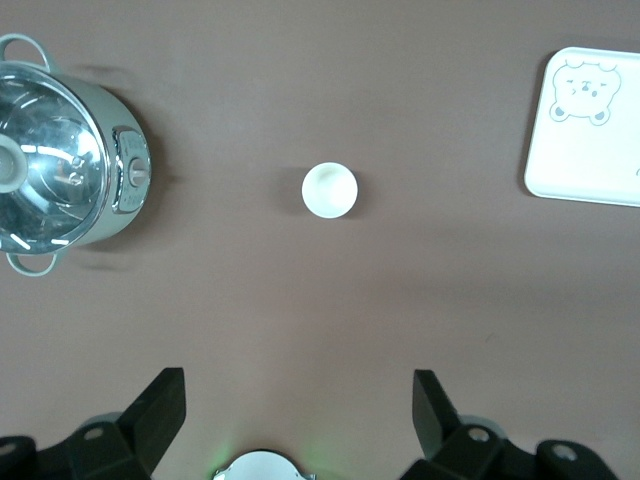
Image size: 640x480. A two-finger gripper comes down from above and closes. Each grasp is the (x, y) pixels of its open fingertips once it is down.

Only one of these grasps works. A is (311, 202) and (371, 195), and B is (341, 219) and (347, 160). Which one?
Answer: B

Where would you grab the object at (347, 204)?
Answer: [[299, 187], [360, 190]]

